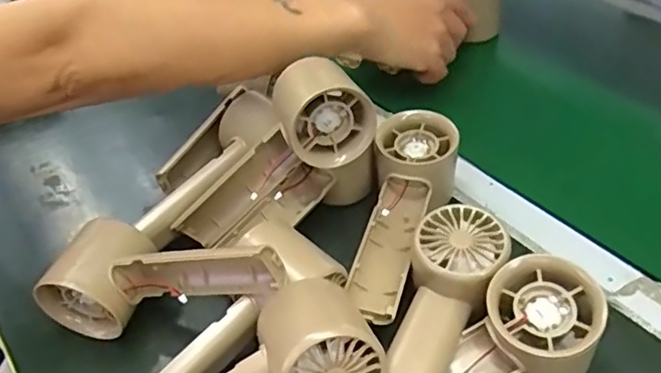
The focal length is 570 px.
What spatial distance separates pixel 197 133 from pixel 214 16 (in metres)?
0.117

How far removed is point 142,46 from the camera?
35.2 centimetres

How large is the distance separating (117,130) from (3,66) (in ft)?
0.667

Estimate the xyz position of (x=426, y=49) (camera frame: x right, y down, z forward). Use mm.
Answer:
(79, -113, 469)

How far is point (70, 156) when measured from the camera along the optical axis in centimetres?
52.7

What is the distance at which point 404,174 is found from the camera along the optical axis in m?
0.385

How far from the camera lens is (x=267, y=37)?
389 mm

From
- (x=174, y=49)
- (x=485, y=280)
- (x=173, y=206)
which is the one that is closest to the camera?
(x=485, y=280)

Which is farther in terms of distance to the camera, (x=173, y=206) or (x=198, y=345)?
(x=173, y=206)

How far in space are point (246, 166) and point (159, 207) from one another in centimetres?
7.0

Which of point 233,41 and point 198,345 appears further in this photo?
point 233,41

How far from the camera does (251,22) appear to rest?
37.2 centimetres

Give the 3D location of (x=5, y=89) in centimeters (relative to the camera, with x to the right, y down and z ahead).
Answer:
(-19.9, -5.9, 34.7)

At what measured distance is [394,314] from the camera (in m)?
0.325

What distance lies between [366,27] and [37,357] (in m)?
0.322

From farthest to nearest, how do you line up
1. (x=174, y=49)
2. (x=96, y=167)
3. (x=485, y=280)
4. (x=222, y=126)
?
1. (x=96, y=167)
2. (x=222, y=126)
3. (x=174, y=49)
4. (x=485, y=280)

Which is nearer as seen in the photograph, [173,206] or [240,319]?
[240,319]

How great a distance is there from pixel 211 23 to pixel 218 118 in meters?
0.106

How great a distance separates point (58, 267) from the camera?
33.9cm

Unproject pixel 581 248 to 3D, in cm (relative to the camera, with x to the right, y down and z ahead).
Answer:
(16.9, 4.2, 38.3)

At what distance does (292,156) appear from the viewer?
385mm

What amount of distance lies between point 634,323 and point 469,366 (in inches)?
4.47

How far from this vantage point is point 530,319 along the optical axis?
0.299m
